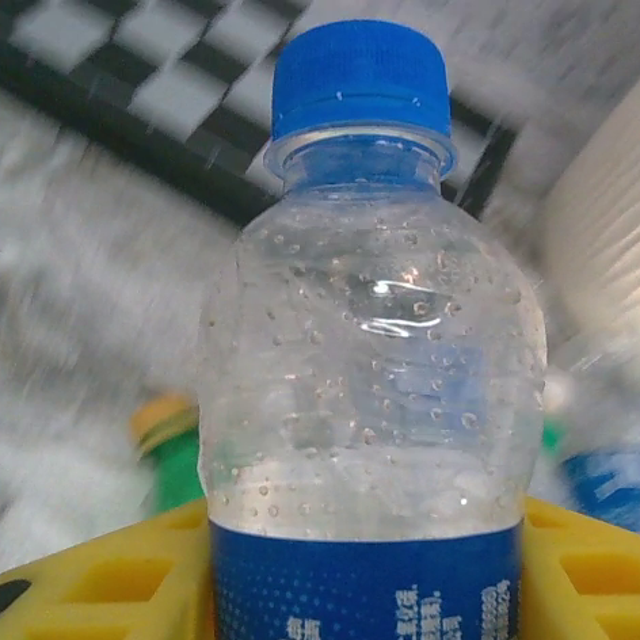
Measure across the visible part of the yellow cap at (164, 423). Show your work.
Real span ≈ 2.0 cm
Edge pixels: (152, 400), (172, 437)
Span in the image = √((172 - 152)² + (437 - 400)²) = 42 px
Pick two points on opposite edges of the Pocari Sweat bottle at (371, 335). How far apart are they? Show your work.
Real span ≈ 5.0 cm
Edge pixels: (204, 335), (543, 335)
Span in the image = 543 - 204 = 339 px
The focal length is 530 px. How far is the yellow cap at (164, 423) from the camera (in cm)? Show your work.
Depth = focal length × real span / span in the image = 530 × 2.0 / 42 = 25.2 cm
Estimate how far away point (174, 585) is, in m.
0.06
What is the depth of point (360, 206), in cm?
7.6
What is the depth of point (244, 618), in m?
0.06
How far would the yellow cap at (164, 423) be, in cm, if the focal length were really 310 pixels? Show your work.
Depth = focal length × real span / span in the image = 310 × 2.0 / 42 = 14.8 cm
